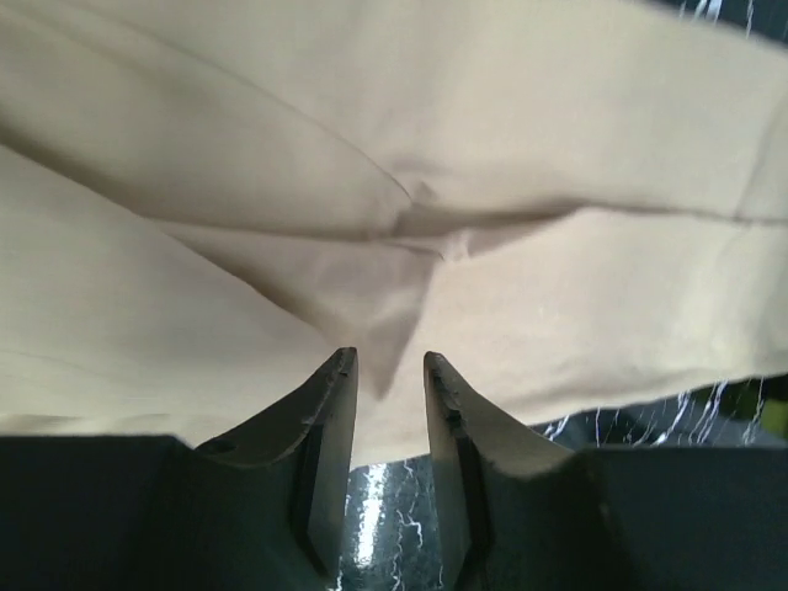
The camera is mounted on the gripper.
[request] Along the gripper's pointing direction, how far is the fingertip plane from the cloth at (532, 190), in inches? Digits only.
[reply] 3.8
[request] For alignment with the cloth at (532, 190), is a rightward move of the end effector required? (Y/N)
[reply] Y.
